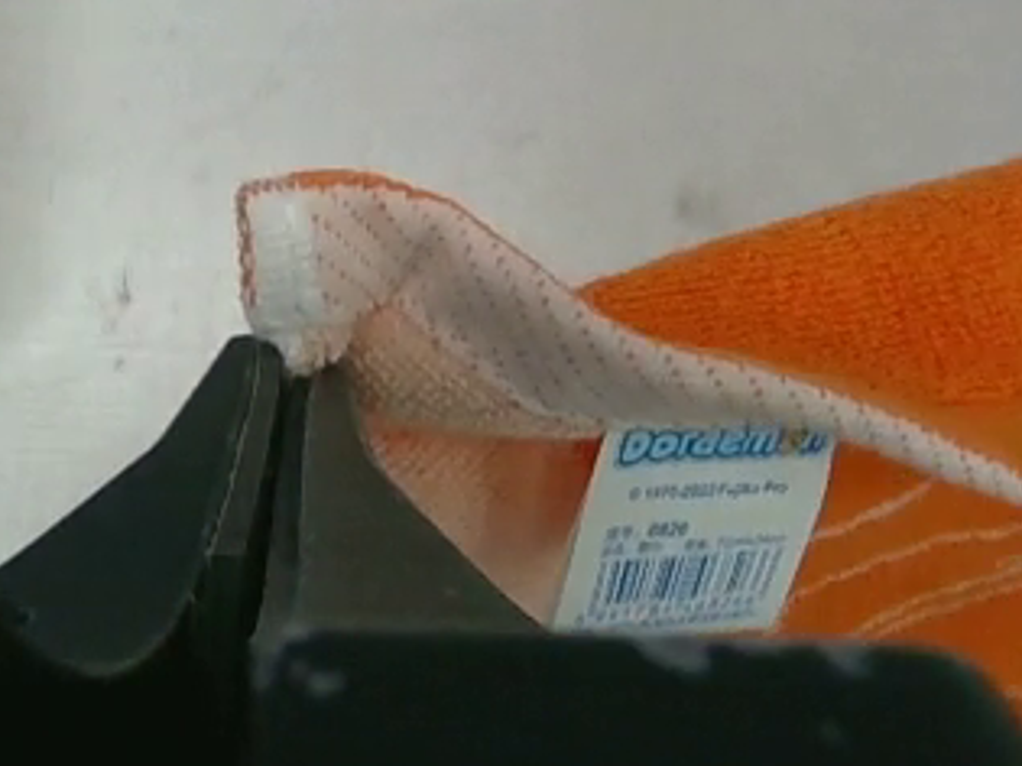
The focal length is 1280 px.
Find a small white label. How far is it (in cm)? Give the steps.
Pixel: (699, 517)
Endpoints: (579, 529), (809, 529)
Apparent span = 809 - 579 = 230 px
True span ~ 2.9 cm
Distance from the camera = focal length * true span / apparent span = 1280 * 2.9 / 230 = 16.1 cm
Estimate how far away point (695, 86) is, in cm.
44.1
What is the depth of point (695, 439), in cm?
15.4
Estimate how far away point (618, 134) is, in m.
0.44
